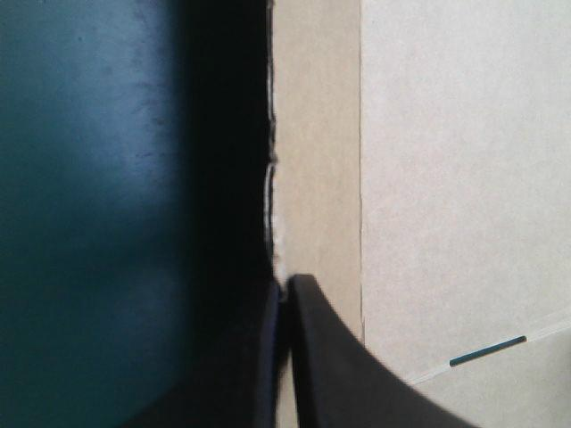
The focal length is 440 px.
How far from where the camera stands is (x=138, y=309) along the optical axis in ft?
0.565

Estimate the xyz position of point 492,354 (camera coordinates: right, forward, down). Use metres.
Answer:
(0.125, 0.264, 0.096)

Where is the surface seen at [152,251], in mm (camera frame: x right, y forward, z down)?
(-50, 171, 23)

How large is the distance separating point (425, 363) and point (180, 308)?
14.3 cm

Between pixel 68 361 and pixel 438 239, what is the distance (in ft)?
0.589

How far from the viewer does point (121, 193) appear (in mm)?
163

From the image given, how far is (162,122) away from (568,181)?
246 mm

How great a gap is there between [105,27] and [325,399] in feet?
0.460

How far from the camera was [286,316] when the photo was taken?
0.373 feet

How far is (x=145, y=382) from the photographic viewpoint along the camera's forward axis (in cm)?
17.8

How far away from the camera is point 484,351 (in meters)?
0.261

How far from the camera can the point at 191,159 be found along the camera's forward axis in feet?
0.564

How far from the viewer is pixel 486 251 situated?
9.88 inches

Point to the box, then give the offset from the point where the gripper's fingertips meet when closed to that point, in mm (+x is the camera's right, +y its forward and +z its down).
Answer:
(446,178), offset (84, 110, -38)

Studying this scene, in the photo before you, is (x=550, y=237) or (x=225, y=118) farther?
(x=550, y=237)

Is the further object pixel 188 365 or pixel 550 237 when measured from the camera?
pixel 550 237

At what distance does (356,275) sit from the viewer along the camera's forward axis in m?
0.207
